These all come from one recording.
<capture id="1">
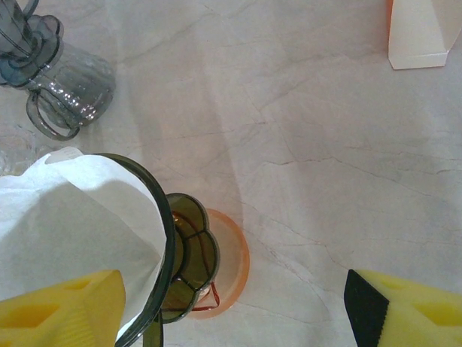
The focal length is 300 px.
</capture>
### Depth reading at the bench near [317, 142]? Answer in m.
0.303 meters.

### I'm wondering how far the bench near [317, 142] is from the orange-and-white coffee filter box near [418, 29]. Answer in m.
0.137 meters.

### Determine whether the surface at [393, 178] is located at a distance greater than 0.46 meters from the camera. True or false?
False.

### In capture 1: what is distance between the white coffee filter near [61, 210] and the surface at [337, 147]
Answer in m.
0.245 meters.

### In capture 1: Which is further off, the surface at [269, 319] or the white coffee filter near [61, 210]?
The surface at [269, 319].

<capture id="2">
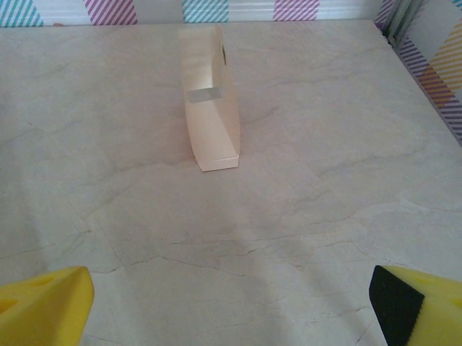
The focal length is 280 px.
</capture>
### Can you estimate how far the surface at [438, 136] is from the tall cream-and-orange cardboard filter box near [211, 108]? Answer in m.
0.322 meters.

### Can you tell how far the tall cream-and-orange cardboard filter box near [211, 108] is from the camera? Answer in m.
0.314 meters.

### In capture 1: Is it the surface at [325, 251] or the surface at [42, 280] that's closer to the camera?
The surface at [42, 280].

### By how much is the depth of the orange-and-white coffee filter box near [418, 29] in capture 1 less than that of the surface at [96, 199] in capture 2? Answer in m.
0.052 meters.

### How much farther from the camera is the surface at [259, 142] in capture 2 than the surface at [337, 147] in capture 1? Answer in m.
0.082 meters.

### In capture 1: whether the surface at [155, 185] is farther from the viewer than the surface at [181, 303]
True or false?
False.

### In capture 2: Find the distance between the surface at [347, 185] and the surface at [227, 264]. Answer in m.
0.175 meters.

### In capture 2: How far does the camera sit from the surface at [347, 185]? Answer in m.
0.343 meters.

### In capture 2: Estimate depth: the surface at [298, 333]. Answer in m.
0.253 meters.

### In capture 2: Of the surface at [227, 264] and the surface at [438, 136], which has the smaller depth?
The surface at [227, 264].

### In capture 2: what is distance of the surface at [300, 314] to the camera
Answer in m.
0.262 meters.

